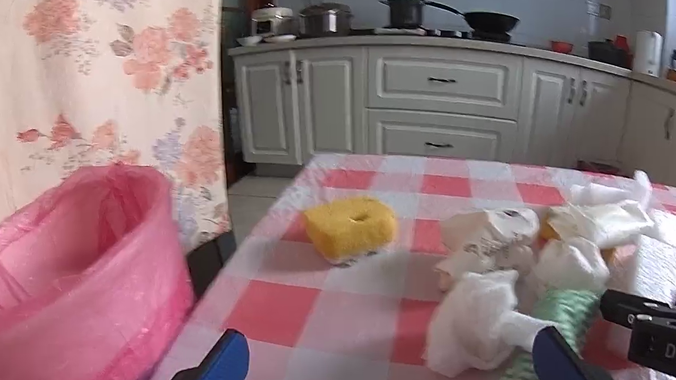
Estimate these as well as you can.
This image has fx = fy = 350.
(1) When the crumpled white tissue is moved over to the yellow sponge, does it end up farther from the camera or closer to it?
Solution: Farther
(2) The yellow sponge is fixed in place; which horizontal direction should the crumpled white tissue be shifted to reach it?
Solution: Left
(3) Toward the crumpled white tissue, does the yellow sponge need to move up or down in the image?
Solution: Down
(4) Is the yellow sponge narrow enough to grasp if the fingers open to 5 centimeters? Yes or no?
Solution: No
